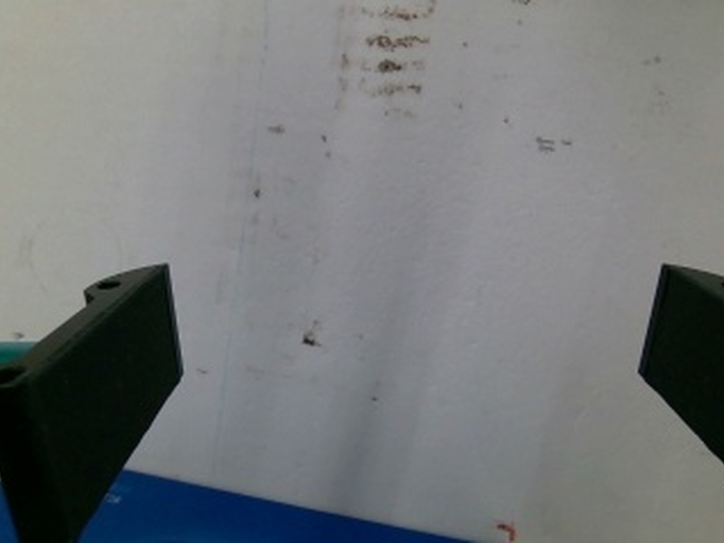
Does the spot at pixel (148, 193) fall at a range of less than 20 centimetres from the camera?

no

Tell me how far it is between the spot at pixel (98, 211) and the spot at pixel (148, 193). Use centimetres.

2.8 centimetres

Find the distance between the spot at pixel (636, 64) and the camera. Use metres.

0.218 metres

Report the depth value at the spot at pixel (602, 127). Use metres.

0.222 metres

